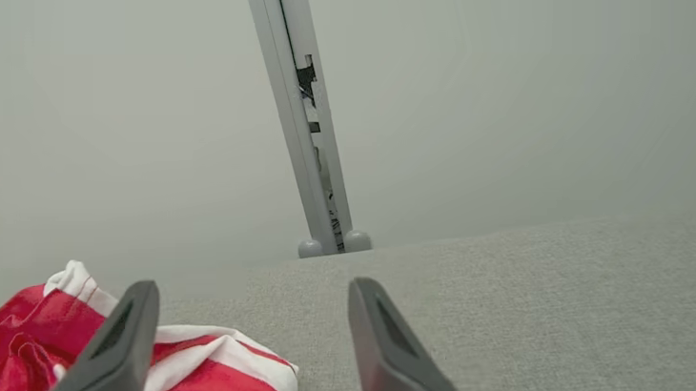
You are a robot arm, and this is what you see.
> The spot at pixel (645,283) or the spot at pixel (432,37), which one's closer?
Closer: the spot at pixel (645,283)
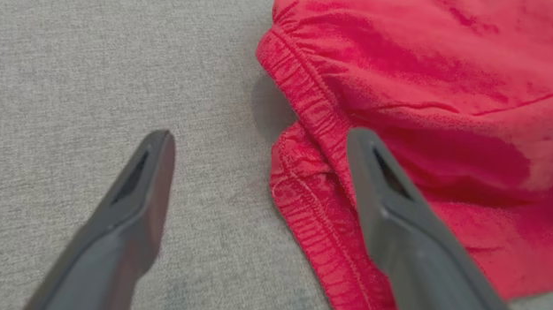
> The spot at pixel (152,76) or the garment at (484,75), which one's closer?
Closer: the garment at (484,75)
